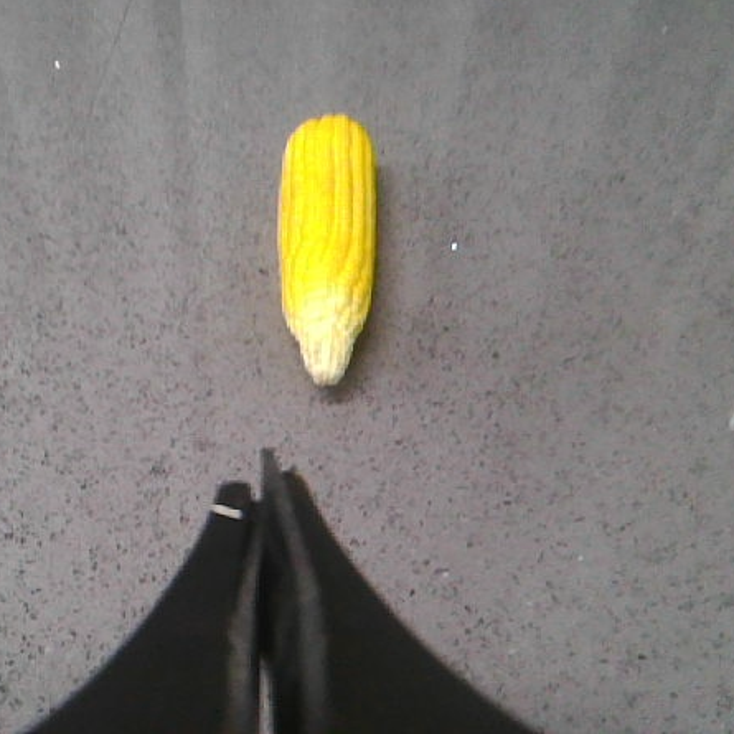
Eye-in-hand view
Which way should the end effector shift to line up with the corn, left or right?
right
How far to go forward till I'm level with the corn? Round it.
30 centimeters
